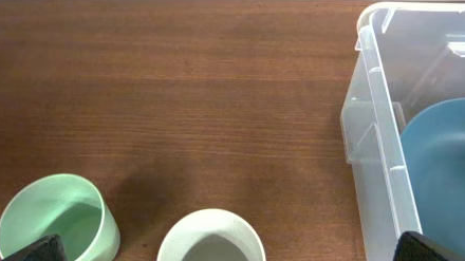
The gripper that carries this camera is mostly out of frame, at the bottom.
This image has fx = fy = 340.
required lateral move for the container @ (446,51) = right
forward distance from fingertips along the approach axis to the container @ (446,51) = 9.6 in
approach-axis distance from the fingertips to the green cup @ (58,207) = 6.9 in
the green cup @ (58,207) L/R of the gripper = left
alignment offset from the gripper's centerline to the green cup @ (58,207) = left by 6.2 in / down by 4.9 in
